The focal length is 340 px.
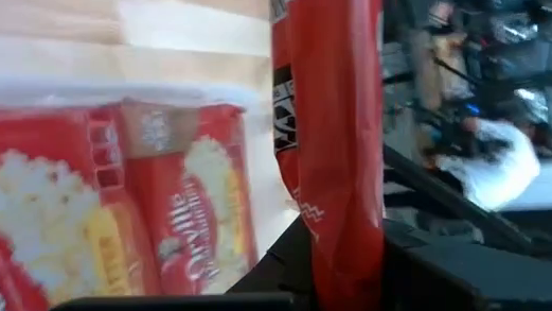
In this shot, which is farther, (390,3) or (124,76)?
(390,3)

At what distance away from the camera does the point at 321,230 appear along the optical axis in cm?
6.5

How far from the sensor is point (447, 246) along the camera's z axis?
0.061 m

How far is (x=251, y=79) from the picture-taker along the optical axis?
1.339 feet

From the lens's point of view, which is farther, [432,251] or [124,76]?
[124,76]

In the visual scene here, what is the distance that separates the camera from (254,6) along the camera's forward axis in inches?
17.59

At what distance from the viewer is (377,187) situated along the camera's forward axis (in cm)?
6.4

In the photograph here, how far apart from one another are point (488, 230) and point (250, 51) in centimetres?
37.8

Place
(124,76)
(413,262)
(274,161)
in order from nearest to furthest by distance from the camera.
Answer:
1. (413,262)
2. (124,76)
3. (274,161)

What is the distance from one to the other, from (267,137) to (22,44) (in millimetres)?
248

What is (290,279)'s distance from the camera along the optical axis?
64 millimetres

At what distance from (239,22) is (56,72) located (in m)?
0.235

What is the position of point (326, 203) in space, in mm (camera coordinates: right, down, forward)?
(10, 9, 65)

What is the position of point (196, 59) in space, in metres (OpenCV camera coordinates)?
(-0.075, -0.090, 0.333)

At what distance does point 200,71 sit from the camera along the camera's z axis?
33.6cm

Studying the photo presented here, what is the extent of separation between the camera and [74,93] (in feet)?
0.747

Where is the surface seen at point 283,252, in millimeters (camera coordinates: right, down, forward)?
(2, 21, 75)

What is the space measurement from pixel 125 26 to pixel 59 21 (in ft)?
0.165

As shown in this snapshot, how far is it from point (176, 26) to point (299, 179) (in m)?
0.295

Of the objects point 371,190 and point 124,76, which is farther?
point 124,76

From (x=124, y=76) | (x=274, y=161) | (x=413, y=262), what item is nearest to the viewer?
(x=413, y=262)

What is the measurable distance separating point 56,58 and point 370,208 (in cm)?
23.3

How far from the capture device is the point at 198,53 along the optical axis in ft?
1.111
